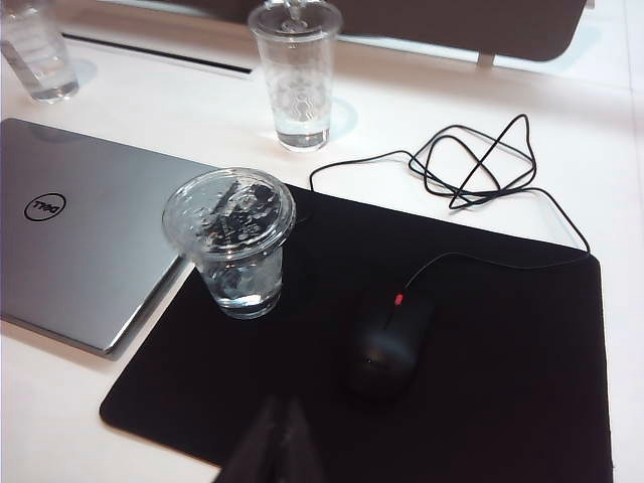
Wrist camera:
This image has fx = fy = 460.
### Distance of the coffee cup at (233, 247) from the lens, in cm? Round it.
It's roughly 32 cm from the lens.

### Distance of the laptop at (82, 231) from the lens, in cm? Round it.
It's roughly 45 cm from the lens.

### Distance of pixel (173, 369) from the lens, in cm? Round it.
It's roughly 37 cm from the lens.

### Distance of pixel (349, 271) from the lens, in cm? Round it.
It's roughly 43 cm from the lens.

### Distance of pixel (285, 363) from the lens, in cm? Round it.
It's roughly 37 cm from the lens.

